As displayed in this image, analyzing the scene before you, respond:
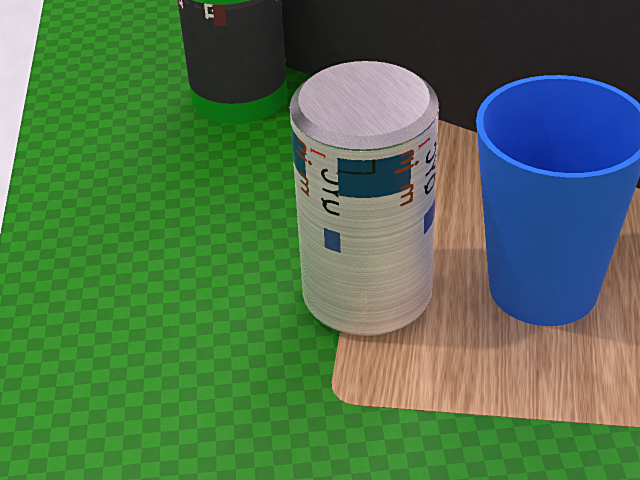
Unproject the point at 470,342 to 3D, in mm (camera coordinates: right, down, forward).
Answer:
(73, 50, 555)

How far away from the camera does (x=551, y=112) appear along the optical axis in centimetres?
55.1

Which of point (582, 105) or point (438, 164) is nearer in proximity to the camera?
point (582, 105)

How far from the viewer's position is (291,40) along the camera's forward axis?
72.8 cm

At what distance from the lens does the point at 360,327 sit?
1.811 feet

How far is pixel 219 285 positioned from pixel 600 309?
19.5 centimetres

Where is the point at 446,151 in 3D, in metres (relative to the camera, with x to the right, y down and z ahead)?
(0.075, -0.052, 0.671)

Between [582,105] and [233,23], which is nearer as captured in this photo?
[582,105]

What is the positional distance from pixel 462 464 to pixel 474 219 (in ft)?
0.55

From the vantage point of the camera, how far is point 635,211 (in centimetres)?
62.3

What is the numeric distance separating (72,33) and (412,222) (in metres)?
0.37

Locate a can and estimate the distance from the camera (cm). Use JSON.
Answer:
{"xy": [365, 195], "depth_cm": 49.7}

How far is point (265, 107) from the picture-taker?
2.296 ft

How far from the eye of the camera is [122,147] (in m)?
0.69

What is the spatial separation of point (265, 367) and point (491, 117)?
16.1cm

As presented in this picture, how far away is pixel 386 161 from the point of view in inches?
19.12

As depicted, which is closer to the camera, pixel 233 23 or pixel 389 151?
pixel 389 151

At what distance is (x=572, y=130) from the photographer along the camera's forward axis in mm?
554
